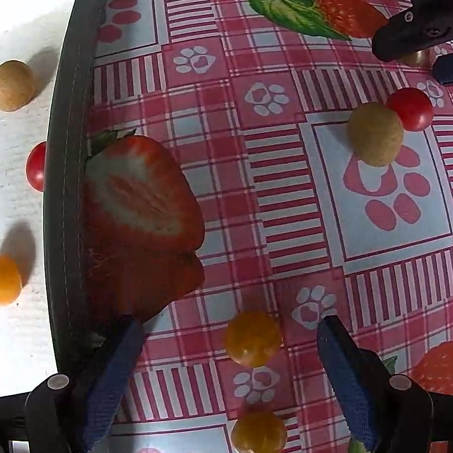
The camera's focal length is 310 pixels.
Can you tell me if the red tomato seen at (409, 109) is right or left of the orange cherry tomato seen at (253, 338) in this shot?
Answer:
Right.
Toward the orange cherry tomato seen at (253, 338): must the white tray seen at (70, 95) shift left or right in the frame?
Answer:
Right.
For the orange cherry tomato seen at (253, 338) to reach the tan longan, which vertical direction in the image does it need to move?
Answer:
Up.
